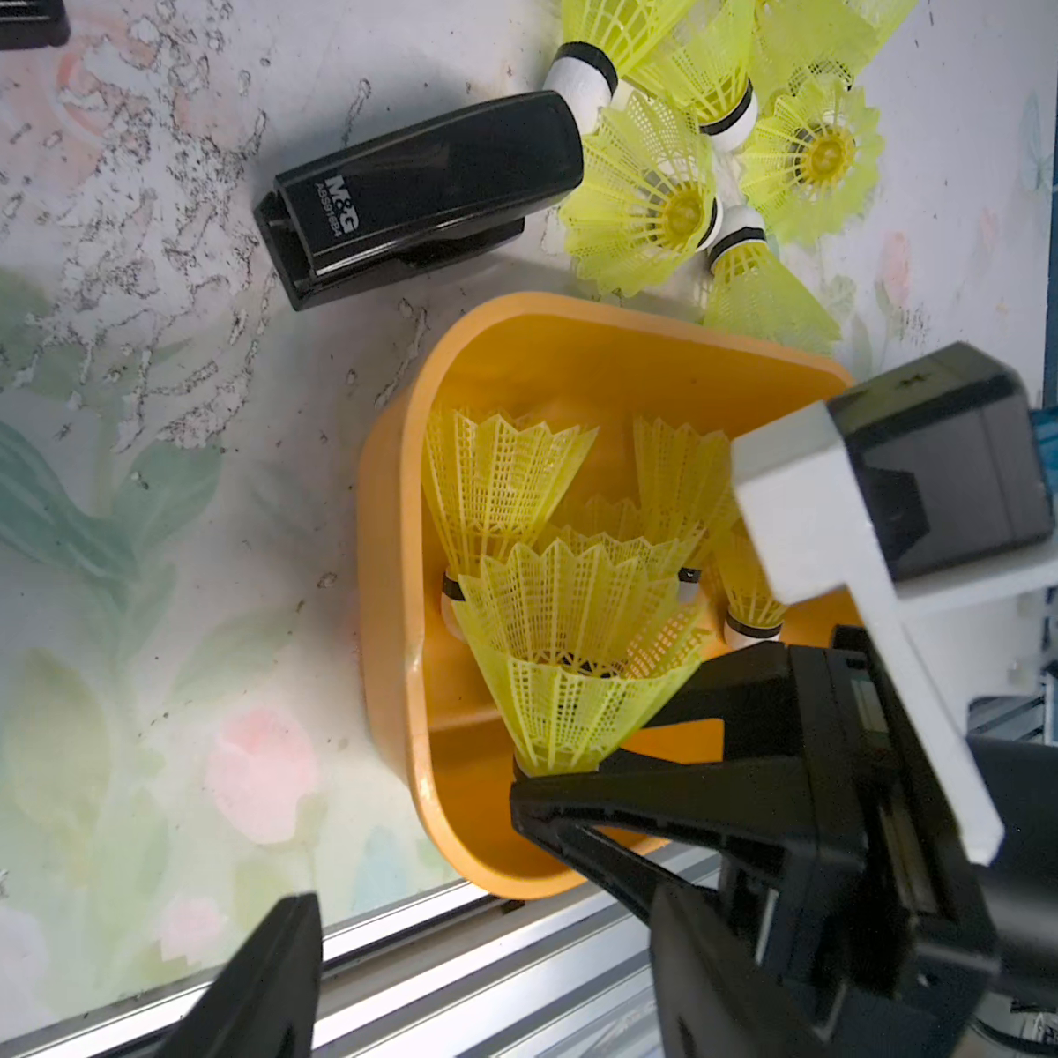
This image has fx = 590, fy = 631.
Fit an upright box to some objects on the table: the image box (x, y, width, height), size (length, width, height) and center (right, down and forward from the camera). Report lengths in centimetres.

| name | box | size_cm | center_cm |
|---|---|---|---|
| black plastic object | [255, 92, 329, 217] | [9.5, 3.5, 4.5] | [-3.4, -9.7, 19.7] |

